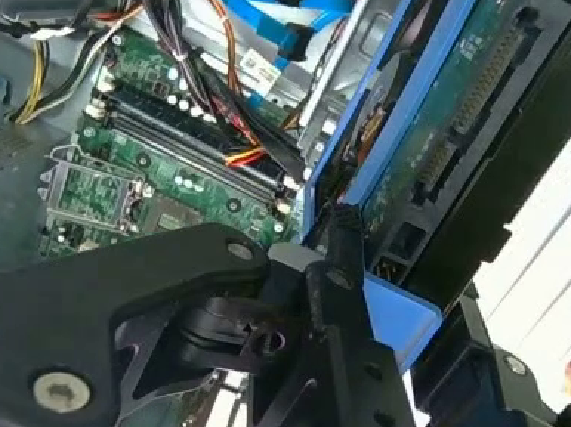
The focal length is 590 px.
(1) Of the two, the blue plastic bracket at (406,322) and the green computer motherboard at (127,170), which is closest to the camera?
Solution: the blue plastic bracket
